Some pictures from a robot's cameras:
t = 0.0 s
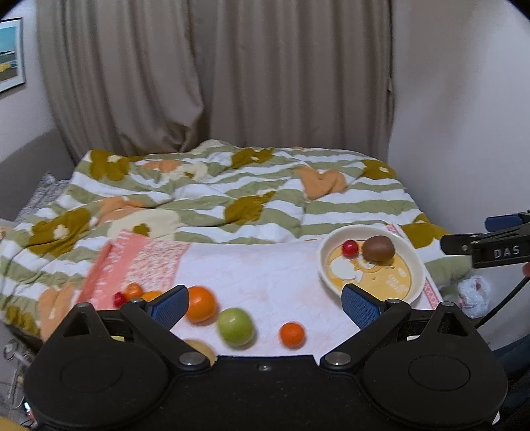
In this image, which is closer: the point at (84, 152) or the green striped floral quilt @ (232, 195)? green striped floral quilt @ (232, 195)
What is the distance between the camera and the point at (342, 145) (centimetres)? 148.5
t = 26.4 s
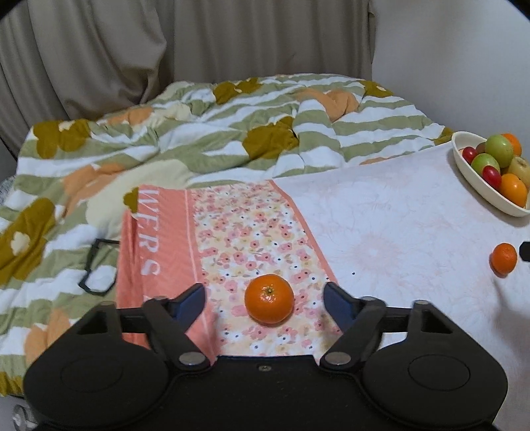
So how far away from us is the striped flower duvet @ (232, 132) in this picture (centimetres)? 67.5
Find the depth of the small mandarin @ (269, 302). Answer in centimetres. 17.1
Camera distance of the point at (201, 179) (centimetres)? 57.5
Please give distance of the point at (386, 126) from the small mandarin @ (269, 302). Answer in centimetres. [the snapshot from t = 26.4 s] 79.9
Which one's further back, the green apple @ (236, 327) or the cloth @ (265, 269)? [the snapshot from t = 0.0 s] cloth
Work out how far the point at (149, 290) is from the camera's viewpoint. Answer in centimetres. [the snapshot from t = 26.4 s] 20.2
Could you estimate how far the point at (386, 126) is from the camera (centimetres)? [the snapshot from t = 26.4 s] 72.3
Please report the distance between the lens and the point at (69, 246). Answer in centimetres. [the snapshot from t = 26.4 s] 45.6
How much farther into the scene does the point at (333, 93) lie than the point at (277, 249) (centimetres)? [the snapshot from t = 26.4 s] 59.7
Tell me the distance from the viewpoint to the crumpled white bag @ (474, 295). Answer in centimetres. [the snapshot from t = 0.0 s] 61.9
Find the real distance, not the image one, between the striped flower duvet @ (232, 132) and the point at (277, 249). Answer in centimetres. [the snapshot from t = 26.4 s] 54.9
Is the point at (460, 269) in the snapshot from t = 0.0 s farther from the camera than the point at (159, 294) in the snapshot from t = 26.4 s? Yes
